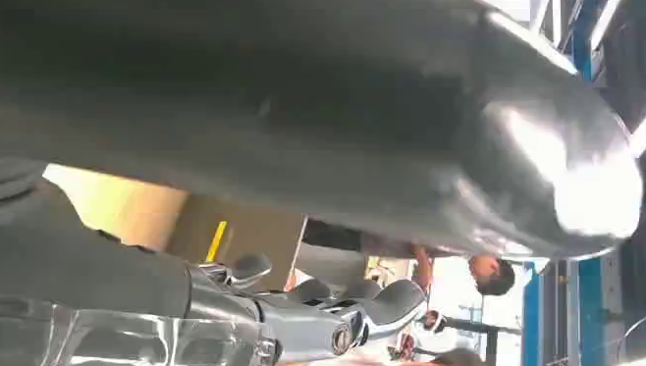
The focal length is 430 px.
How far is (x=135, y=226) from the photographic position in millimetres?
613

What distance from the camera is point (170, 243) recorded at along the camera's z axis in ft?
2.23

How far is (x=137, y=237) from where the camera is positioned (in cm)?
62.0

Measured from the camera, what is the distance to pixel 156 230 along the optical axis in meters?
0.66

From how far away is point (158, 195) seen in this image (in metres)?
0.65

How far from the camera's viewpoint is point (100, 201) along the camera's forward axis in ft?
1.76

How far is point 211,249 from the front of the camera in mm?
632

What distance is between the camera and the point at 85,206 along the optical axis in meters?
0.52

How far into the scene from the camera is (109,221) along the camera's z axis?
558 millimetres
